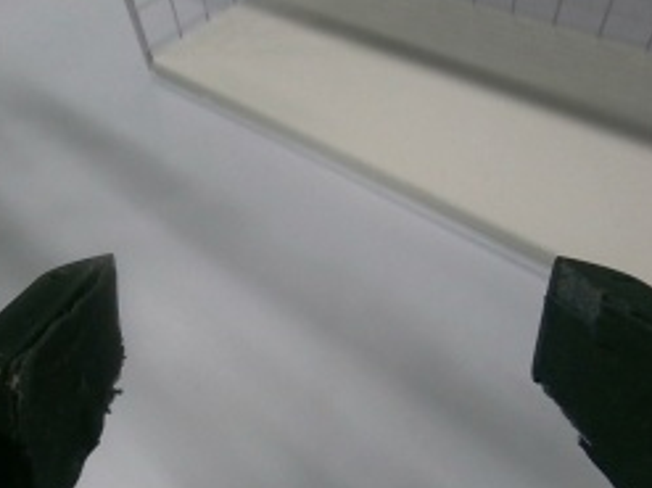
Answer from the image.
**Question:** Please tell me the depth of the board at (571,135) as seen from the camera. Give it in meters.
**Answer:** 0.29 m

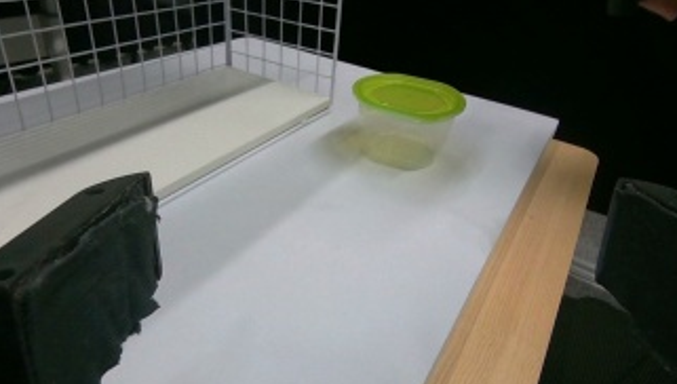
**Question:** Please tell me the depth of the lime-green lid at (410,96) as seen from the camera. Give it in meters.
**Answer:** 0.44 m

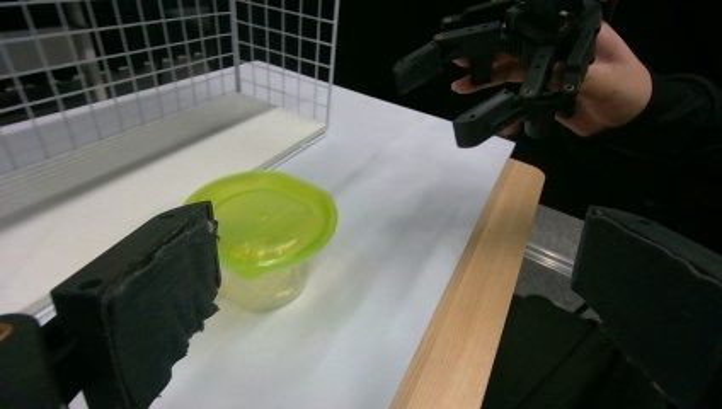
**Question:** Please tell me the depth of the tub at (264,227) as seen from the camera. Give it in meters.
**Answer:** 0.25 m

